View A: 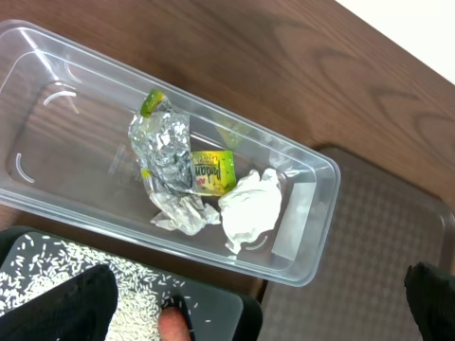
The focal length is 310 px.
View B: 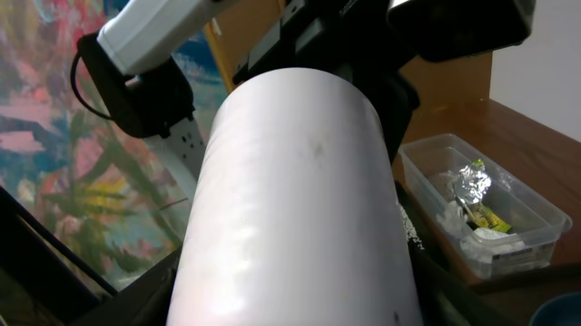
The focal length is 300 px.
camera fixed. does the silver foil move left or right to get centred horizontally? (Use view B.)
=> left
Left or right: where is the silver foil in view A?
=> left
